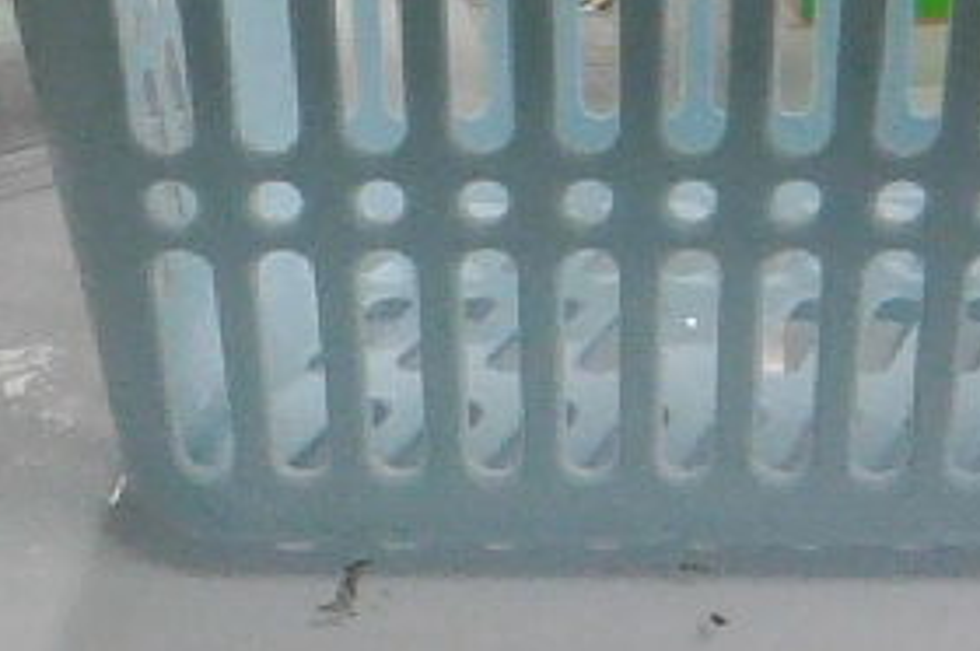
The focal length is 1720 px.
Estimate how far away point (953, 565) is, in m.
0.362
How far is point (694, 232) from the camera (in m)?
0.317
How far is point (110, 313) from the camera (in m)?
0.333
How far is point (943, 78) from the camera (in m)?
0.300
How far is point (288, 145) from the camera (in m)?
0.310
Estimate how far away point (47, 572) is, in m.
0.361
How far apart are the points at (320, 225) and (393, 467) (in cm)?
5.8
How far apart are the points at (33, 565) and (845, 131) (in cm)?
19.6
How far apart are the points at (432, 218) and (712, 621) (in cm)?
10.3
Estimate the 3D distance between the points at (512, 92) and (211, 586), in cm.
13.1
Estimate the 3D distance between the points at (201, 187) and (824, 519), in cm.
14.0
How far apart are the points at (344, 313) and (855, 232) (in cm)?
9.7
